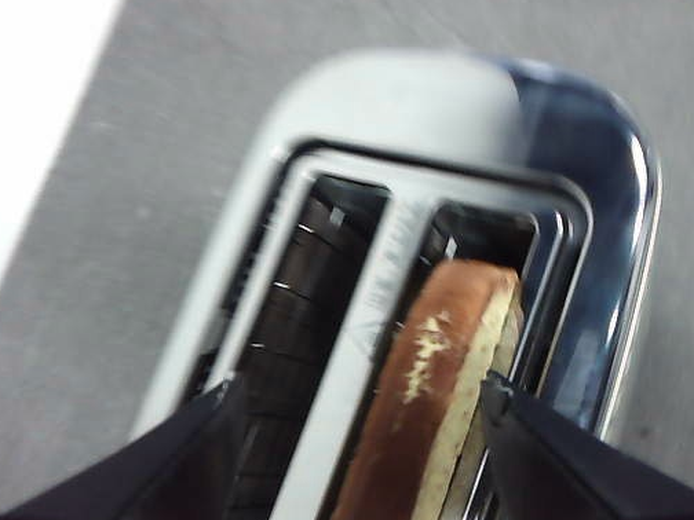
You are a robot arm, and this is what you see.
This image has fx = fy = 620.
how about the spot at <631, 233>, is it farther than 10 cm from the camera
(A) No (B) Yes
(B) Yes

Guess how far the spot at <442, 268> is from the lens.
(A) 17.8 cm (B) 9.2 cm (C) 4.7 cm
(A) 17.8 cm

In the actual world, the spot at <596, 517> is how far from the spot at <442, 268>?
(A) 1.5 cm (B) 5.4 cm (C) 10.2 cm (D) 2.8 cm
(C) 10.2 cm

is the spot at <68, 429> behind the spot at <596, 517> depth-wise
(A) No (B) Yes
(B) Yes

